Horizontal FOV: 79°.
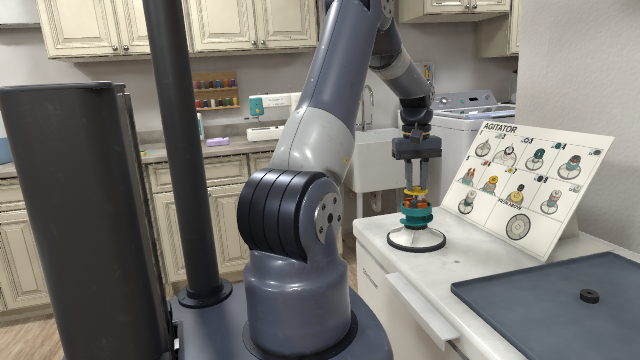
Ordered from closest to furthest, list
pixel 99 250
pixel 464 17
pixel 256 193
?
pixel 99 250 < pixel 256 193 < pixel 464 17

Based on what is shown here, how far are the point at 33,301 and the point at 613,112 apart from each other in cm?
283.7

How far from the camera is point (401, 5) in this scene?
2.92 meters

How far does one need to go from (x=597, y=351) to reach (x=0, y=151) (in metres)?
2.80

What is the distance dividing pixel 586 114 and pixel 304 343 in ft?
3.49

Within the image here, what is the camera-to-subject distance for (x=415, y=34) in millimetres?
3048

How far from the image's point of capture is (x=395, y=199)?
3.16m

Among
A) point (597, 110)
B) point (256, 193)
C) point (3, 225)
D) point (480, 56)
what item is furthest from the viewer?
point (480, 56)

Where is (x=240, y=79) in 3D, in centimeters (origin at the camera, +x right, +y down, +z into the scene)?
(-57.6, -72.9, 279.5)

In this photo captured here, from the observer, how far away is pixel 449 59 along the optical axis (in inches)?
124.74

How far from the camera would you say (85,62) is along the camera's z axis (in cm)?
252.9

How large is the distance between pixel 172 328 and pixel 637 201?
3.681ft

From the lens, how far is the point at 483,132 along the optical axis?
46.58 inches

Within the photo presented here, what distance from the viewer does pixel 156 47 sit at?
0.53m

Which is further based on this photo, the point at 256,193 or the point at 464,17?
the point at 464,17

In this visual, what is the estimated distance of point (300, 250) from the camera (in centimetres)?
45.5

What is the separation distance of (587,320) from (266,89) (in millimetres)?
2537

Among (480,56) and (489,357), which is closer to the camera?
(489,357)

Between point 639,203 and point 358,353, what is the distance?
0.92m

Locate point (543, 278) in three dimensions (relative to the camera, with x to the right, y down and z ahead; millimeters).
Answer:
(450, 198, 776)

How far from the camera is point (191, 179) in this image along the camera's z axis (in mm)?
580

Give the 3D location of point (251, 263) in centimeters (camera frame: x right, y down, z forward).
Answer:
(-8.9, 10.8, 49.8)

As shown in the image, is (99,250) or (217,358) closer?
(99,250)
